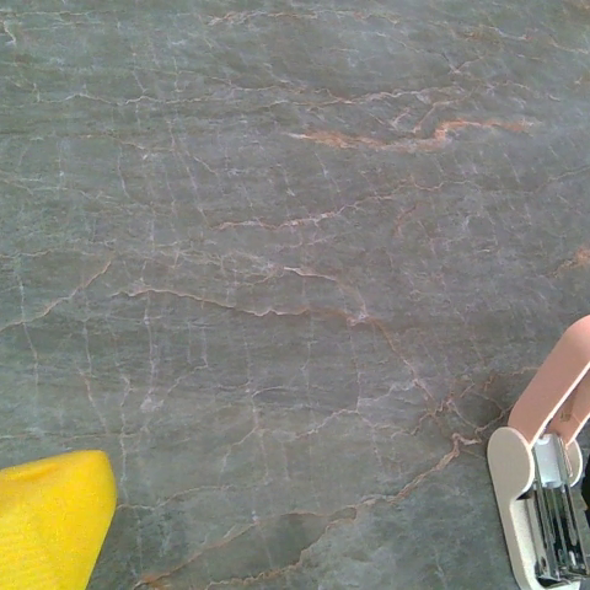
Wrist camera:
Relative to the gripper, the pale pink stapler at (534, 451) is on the right.
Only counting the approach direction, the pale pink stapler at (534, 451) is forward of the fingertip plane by 7 cm.
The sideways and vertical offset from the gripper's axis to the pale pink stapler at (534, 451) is 7 cm to the right and 6 cm down.
